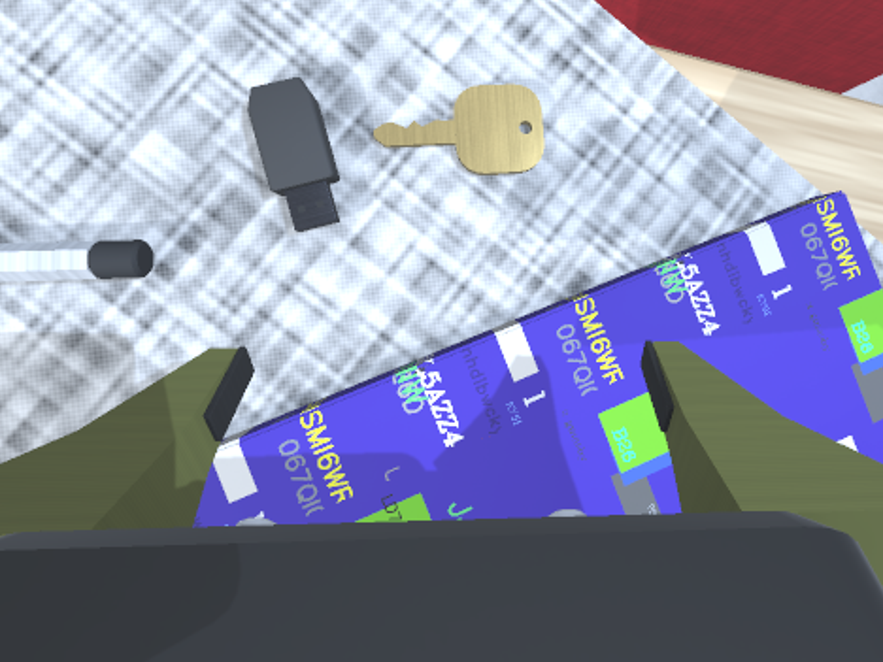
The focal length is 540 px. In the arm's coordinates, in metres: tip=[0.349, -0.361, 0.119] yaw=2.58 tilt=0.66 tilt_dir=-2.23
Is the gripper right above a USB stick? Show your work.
USB stick: at (295, 149)
Where the gripper would land if it went straight down: (450, 330)
Error right in the picture ≈ -0.042 m
Error up in the picture ≈ 0.052 m
Picture right, in the arm's axes = (cos(yaw), sin(yaw)) = (cos(2.58), sin(2.58)) = (-0.846, 0.533)
Picture up, in the arm's axes = (-sin(yaw), cos(yaw)) = (-0.533, -0.846)
Move = error right * picture right + error up * picture up = -0.042 * (-0.846, 0.533) + 0.052 * (-0.533, -0.846) = (0.008, -0.066) m
Goal = tip + move = (0.349, -0.361) + (0.008, -0.066) = (0.357, -0.427) m
Distance to move = sqrt(0.008^2 + (-0.066)^2) = 0.066 m
Lined up (within 0.02 m)? 0.066 >= 0.02, so no
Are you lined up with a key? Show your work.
Key: at (482, 131)
Where the gripper would land if it went straight down: (450, 330)
Error right in the picture ≈ 0.010 m
Error up in the picture ≈ 0.061 m
Picture right, in the arm's axes = (cos(yaw), sin(yaw)) = (cos(2.58), sin(2.58)) = (-0.846, 0.533)
Picture up, in the arm's axes = (-sin(yaw), cos(yaw)) = (-0.533, -0.846)
Move = error right * picture right + error up * picture up = 0.010 * (-0.846, 0.533) + 0.061 * (-0.533, -0.846) = (-0.041, -0.046) m
Goal = tip + move = (0.349, -0.361) + (-0.041, -0.046) = (0.308, -0.407) m
Distance to move = sqrt((-0.041)^2 + (-0.046)^2) = 0.062 m
Lined up (within 0.02 m)? 0.062 >= 0.02, so no
